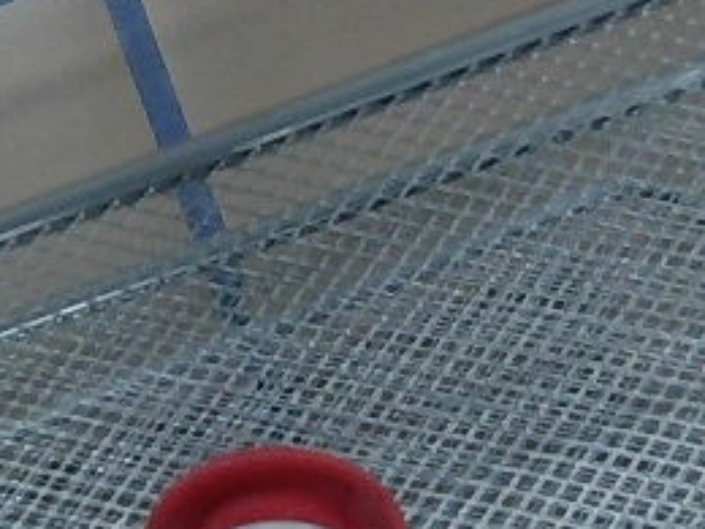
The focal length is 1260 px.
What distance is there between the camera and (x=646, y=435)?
329mm

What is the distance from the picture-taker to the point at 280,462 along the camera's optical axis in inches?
7.69

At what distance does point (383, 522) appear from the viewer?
0.656 feet

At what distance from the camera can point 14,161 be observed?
0.36m

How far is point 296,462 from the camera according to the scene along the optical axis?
195 mm

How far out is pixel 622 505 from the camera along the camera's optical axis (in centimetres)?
32.8

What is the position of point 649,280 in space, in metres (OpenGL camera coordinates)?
(0.077, -0.005, -0.346)

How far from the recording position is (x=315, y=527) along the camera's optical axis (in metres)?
0.19

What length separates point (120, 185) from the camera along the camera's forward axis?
0.807 ft

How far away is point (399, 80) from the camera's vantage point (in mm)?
248
